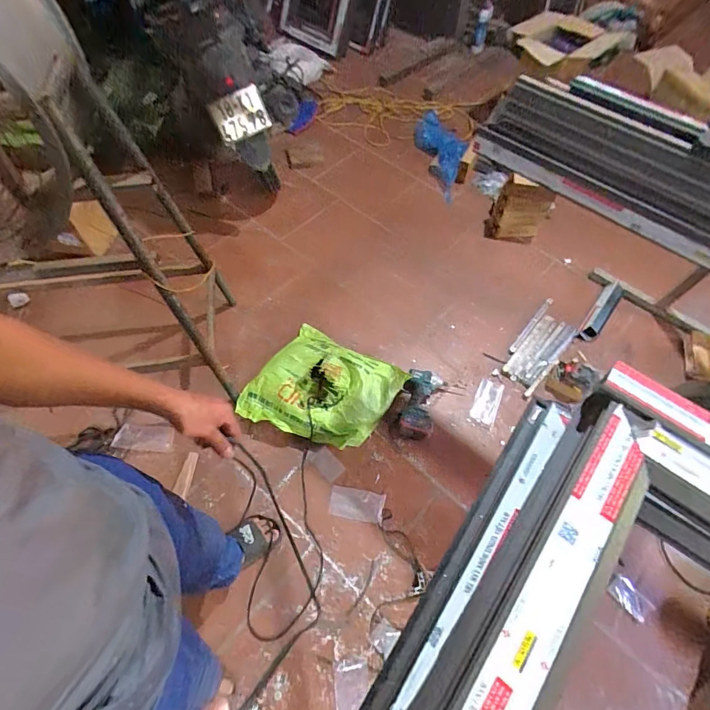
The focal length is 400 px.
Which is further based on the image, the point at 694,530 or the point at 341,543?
the point at 341,543

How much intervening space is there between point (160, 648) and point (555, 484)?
0.458 m

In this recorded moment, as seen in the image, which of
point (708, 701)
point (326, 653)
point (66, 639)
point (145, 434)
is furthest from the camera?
point (145, 434)

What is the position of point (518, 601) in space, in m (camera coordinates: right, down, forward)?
(0.153, 0.231, 0.377)

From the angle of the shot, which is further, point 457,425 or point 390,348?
point 390,348

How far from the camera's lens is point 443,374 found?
1.556m

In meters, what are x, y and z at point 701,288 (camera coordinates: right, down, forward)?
(1.362, -0.263, 1.578)

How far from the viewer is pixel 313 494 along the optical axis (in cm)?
128.6

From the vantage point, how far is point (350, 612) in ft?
3.747

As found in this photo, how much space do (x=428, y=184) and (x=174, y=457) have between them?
1671mm

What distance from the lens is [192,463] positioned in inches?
51.30

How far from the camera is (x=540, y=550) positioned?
1.318 feet

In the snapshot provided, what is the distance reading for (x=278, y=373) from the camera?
1374 mm

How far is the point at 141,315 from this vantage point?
1498 mm

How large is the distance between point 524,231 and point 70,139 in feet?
5.884

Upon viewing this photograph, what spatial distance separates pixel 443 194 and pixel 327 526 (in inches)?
62.68

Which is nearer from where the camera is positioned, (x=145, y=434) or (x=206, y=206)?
(x=145, y=434)

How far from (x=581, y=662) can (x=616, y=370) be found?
1045mm

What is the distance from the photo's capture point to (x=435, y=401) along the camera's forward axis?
149.0 centimetres

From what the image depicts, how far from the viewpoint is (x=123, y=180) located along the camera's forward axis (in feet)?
3.306

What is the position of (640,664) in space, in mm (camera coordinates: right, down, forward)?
(793, 860, 1116)

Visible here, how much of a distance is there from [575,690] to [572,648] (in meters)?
0.093

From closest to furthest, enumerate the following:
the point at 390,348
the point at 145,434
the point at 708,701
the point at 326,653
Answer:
the point at 708,701 < the point at 326,653 < the point at 145,434 < the point at 390,348
